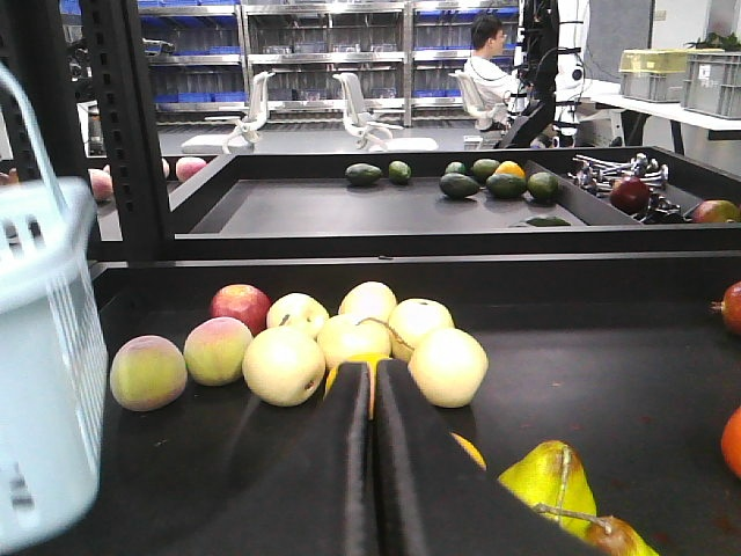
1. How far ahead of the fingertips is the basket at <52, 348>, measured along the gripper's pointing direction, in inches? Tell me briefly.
Along the tool axis, the basket at <52, 348> sits beyond the tool tip by 7.9 in.
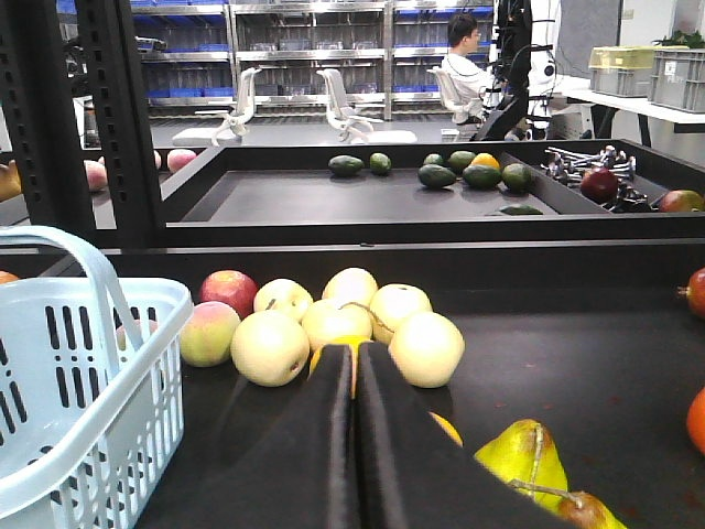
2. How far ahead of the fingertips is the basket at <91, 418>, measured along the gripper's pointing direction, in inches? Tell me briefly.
Along the tool axis, the basket at <91, 418> sits beyond the tool tip by 6.6 in.
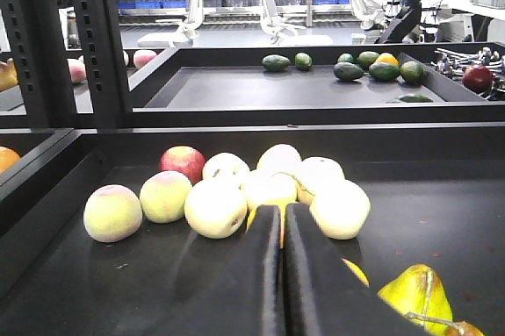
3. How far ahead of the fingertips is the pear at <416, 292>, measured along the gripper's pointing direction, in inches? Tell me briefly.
Along the tool axis, the pear at <416, 292> sits beyond the tool tip by 8.5 in.
